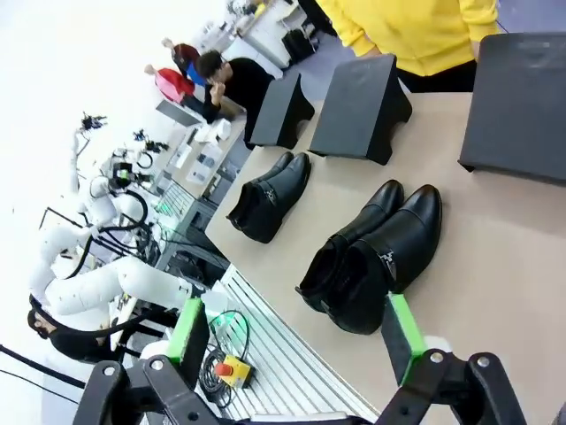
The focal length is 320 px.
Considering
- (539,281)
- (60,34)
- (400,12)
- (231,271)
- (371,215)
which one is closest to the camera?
(539,281)

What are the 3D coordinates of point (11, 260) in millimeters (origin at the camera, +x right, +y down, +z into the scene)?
(-3862, 606, 3348)

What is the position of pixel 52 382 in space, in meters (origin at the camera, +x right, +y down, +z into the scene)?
(-1.076, 0.763, 1.077)

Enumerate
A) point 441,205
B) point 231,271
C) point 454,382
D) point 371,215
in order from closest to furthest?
point 454,382 → point 441,205 → point 371,215 → point 231,271

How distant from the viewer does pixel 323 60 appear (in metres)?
3.345

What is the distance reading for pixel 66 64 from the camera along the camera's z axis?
333.8 centimetres

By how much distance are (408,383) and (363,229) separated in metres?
0.443

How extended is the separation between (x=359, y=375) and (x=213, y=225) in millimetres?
851

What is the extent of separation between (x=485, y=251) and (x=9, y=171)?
5.339m

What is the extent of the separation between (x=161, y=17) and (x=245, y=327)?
14.634 ft

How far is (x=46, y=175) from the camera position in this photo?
381.8 cm

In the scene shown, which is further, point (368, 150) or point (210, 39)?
point (210, 39)

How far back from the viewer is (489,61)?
0.400 m

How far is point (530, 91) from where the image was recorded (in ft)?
1.097

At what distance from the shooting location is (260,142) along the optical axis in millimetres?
1053

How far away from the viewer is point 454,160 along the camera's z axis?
1.681 ft

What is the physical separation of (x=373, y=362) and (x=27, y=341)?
3.431 m

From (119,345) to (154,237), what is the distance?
86.0 centimetres

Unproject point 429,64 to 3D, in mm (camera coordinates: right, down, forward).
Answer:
(398, -420, 750)

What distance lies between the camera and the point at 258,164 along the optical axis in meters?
1.129

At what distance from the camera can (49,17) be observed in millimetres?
2879

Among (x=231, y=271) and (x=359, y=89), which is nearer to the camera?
(x=359, y=89)

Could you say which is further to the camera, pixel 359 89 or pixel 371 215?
pixel 359 89
